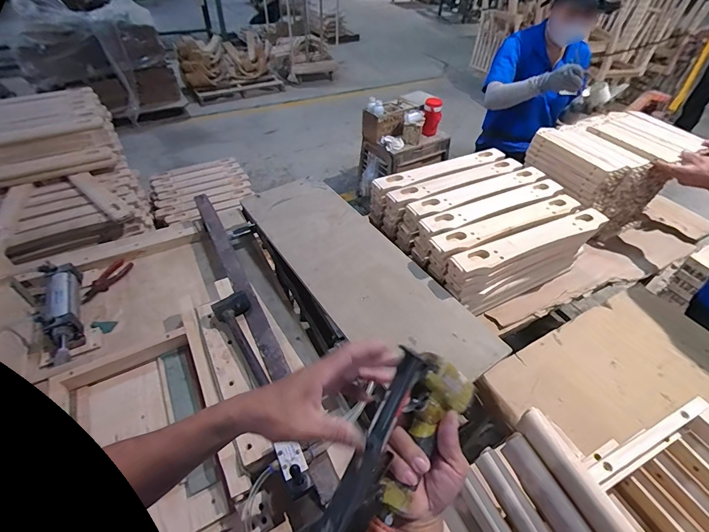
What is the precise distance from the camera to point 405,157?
83.13 inches

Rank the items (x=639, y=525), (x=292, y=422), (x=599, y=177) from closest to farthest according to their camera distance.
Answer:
(x=292, y=422) < (x=639, y=525) < (x=599, y=177)

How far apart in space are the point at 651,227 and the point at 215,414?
5.068ft

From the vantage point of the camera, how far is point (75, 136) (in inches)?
50.14

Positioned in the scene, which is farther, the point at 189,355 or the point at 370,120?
the point at 370,120

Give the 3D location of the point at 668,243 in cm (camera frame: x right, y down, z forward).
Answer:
(107.7, -7.5, 119.6)

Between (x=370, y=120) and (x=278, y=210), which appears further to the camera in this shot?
(x=370, y=120)

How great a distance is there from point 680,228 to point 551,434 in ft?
3.952

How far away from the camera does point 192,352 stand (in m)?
0.796

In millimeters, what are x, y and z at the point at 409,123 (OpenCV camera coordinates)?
(329, -847, 2080)

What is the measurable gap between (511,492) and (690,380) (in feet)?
2.097

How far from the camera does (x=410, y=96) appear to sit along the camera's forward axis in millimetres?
2298

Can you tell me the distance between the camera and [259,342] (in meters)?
0.781

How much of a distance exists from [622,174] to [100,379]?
145.8 centimetres

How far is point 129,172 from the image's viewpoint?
4.598 ft

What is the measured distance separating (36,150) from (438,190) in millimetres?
1406

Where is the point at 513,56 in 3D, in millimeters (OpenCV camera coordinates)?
(612, -803, 1343)

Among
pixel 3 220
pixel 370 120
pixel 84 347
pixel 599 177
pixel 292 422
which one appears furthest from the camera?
pixel 370 120

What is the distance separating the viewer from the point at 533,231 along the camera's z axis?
0.912 m

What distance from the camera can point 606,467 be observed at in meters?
0.527

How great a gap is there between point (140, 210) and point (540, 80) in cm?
151.5

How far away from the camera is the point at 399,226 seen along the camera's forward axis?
101.5 centimetres

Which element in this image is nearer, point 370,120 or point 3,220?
point 3,220
